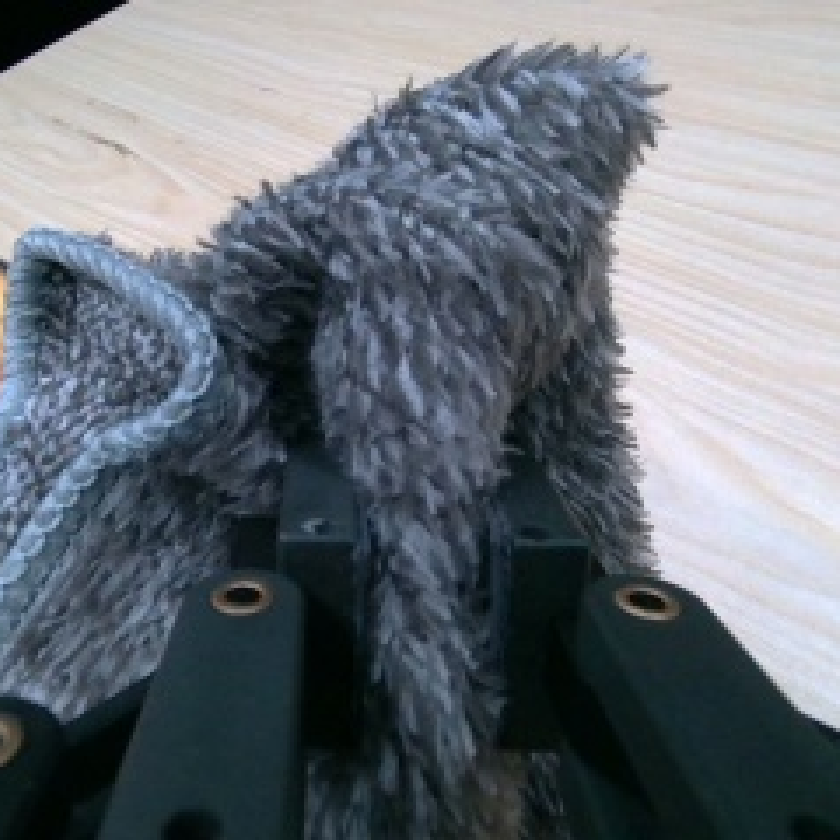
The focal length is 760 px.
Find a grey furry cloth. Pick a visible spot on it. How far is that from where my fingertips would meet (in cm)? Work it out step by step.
Where the fingertips would meet: at (384, 464), depth ≈ 11.2 cm
Grey furry cloth: at (383, 316), depth ≈ 8.1 cm
Ahead = object depth - fingertip depth = 8.1 - 11.2 = -3.1 cm
Right of the fingertips ≈ -0.3 cm
Down from the fingertips ≈ -1.7 cm
Total distance = √(ahead² + right² + down²) = √((-3.1)² + (-0.3)² + (-1.7)²) = 3.5 cm
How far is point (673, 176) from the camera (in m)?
0.295
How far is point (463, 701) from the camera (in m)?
0.075
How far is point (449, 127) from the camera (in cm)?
8.6
